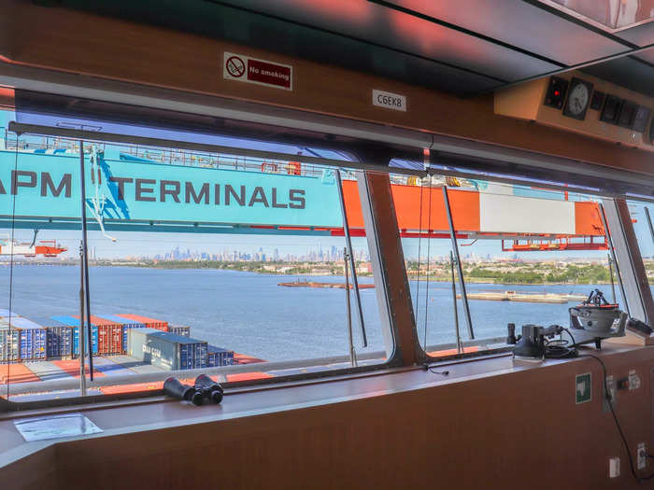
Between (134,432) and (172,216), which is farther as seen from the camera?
(172,216)

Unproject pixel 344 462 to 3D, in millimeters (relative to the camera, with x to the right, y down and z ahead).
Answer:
(73, 915, 2291)

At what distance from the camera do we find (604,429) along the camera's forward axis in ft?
11.5

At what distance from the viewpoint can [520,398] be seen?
2998mm

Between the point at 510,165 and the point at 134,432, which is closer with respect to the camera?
the point at 134,432

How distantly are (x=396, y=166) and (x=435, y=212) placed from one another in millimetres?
647

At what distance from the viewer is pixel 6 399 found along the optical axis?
211 cm

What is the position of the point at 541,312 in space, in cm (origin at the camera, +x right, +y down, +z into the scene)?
(190, 60, 484)

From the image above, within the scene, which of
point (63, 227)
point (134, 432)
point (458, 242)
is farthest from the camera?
point (458, 242)

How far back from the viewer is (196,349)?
117 inches

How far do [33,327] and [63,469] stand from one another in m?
1.04

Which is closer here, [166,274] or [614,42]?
[614,42]

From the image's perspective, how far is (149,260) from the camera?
3.11 m

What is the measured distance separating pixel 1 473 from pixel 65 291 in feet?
3.88

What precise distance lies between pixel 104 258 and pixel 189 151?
637 mm

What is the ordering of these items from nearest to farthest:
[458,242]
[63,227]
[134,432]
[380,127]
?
1. [134,432]
2. [63,227]
3. [380,127]
4. [458,242]

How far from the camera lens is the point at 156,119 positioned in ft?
8.16

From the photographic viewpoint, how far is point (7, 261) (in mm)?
2090

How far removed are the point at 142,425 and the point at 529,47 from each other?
2.32m

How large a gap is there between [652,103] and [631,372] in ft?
6.37

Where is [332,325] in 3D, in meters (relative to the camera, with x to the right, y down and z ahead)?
(0.03, 0.53, 3.56)

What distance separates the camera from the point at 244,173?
2.78 metres

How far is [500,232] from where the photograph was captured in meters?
4.19
